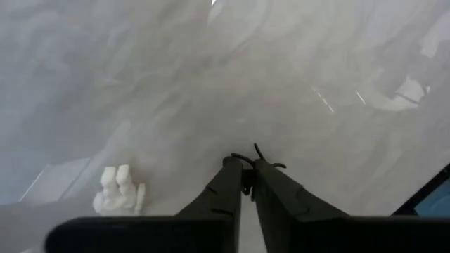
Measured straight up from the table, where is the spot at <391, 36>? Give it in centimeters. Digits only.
0.0
